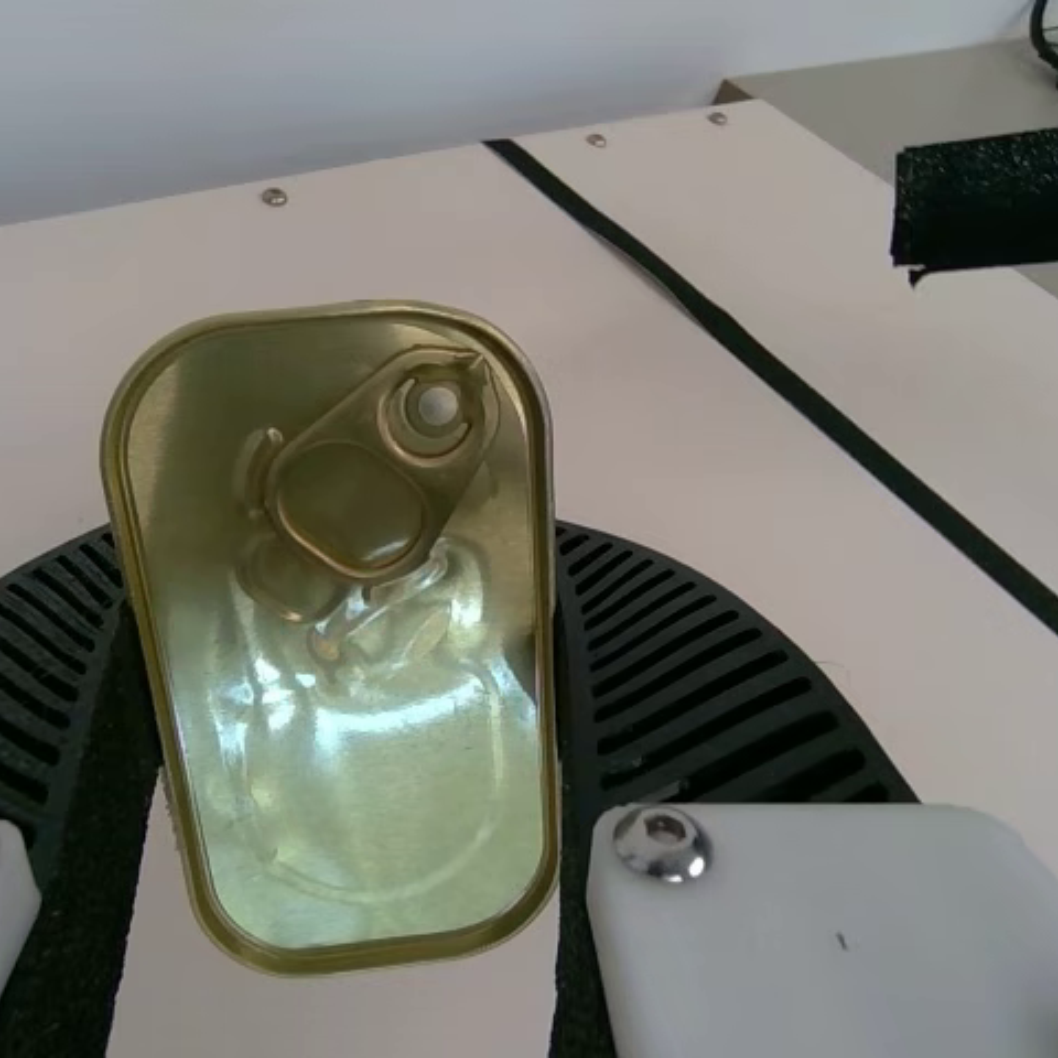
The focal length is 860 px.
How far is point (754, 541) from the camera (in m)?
0.382
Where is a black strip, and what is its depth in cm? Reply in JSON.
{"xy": [1034, 596], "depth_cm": 39.9}
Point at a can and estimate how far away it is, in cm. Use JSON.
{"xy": [325, 474], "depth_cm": 10.5}
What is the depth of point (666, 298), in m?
0.490
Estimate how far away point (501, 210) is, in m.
0.509
